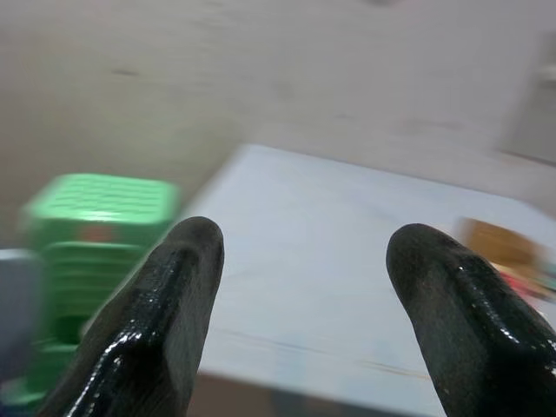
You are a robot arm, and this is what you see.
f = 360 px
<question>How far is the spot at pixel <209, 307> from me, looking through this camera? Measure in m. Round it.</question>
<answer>About 0.09 m</answer>
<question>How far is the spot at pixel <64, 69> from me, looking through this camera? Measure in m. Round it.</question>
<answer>About 0.86 m</answer>
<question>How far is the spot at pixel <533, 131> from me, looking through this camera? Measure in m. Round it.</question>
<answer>About 0.91 m</answer>
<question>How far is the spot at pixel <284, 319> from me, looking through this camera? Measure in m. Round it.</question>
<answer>About 0.29 m</answer>
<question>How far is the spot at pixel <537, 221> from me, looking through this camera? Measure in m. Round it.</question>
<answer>About 0.78 m</answer>
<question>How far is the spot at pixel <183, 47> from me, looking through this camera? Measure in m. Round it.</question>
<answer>About 0.85 m</answer>
